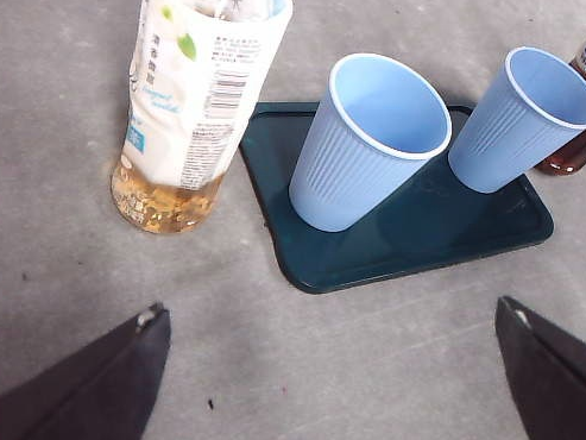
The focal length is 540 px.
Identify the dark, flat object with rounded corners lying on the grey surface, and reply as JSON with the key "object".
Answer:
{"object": "tray"}
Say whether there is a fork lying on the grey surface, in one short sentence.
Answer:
No, there is no fork on the grey surface.
Please report the left/right offset of the tray at <421, 238> from the gripper. Give it in inches.
Answer:
2.7 in to the right.
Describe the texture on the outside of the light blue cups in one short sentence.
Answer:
The outsides of the cups have fine raised ridges running lengthwise.
how much the gripper must go left-right, up-down and front-back for touching the pale bottle at <202, 79>, in inches?
Answer:
2.4 in to the left; 1.2 in up; 5.6 in forward.
From the tips of the fingers, how far forward along the approach axis is the tray at <421, 238>, in inches?
Answer:
11.4 in.
